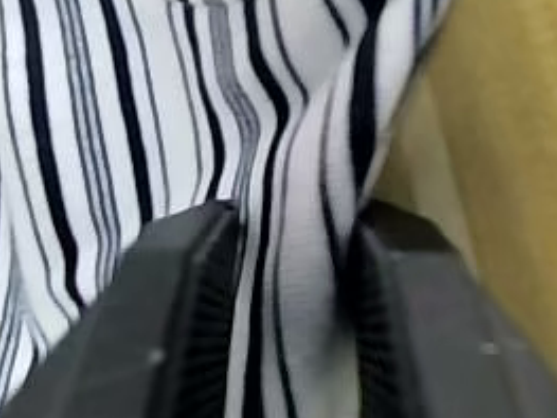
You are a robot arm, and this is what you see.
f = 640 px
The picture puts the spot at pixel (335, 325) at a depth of 9.2 cm.
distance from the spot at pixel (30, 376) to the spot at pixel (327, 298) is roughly 4.1 cm
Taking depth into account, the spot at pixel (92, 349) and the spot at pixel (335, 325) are 3.8 cm apart.
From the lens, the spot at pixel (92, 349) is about 6.4 cm away.
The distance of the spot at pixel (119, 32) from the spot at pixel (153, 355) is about 6.5 cm.
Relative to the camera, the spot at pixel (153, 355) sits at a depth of 6.4 cm.
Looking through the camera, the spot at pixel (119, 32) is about 10.8 cm away.
